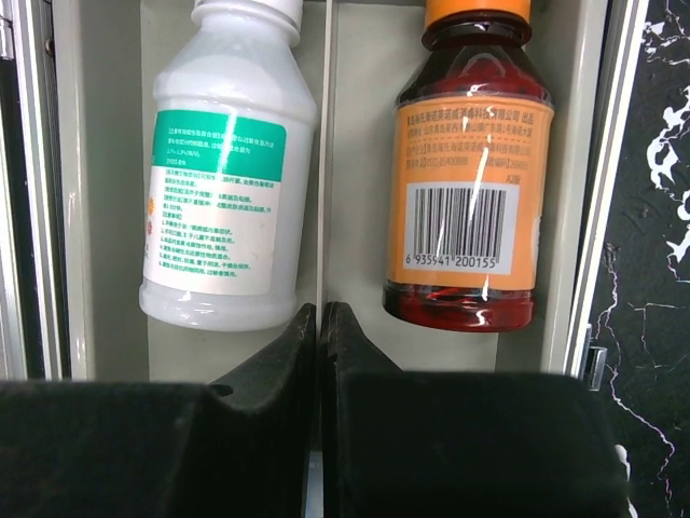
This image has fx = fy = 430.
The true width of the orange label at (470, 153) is 5 cm.
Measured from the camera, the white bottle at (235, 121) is 13 cm away.
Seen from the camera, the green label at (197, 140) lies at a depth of 13 cm.
